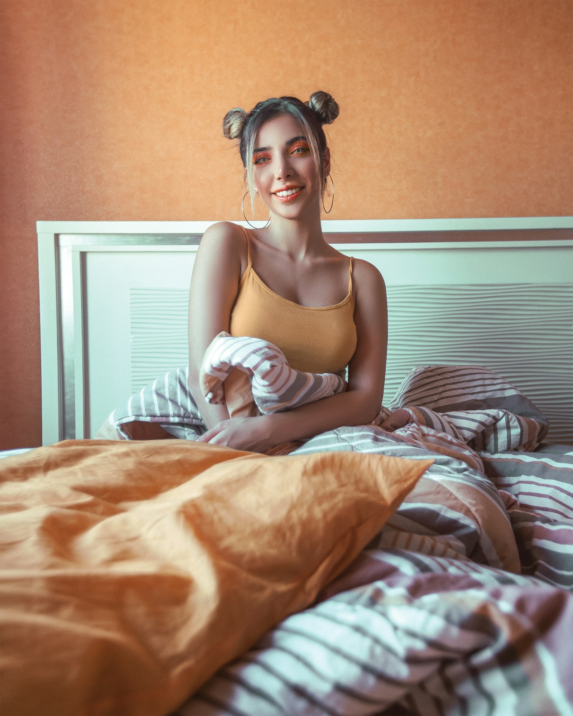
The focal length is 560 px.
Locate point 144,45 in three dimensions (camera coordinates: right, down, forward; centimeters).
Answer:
(-46, -101, 181)

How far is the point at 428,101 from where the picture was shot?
1829 mm

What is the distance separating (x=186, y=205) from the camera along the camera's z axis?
6.04 feet

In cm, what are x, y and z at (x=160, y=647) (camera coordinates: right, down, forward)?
(-6, 15, 29)

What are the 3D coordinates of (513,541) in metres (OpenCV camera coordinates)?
(0.23, 0.19, 0.58)

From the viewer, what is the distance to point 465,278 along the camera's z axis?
168 centimetres

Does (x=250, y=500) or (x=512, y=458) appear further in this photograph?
(x=512, y=458)

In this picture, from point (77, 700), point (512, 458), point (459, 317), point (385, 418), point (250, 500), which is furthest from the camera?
point (459, 317)

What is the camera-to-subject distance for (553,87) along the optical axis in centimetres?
182

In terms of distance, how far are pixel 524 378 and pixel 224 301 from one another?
1.03m

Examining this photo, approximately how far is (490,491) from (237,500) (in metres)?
0.35

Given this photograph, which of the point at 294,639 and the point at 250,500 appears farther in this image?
the point at 250,500

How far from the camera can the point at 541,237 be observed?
166cm

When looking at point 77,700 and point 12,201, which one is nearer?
point 77,700

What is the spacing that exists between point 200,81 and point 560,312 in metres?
1.35

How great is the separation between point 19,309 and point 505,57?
5.90ft

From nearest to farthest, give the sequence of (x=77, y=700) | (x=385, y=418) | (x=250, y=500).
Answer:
(x=77, y=700)
(x=250, y=500)
(x=385, y=418)

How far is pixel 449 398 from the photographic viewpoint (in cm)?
128

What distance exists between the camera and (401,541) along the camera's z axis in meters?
0.46

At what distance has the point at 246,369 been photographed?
2.77 feet

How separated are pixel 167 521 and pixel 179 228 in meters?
1.38

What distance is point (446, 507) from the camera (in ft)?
1.77

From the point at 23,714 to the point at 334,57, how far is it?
77.4 inches
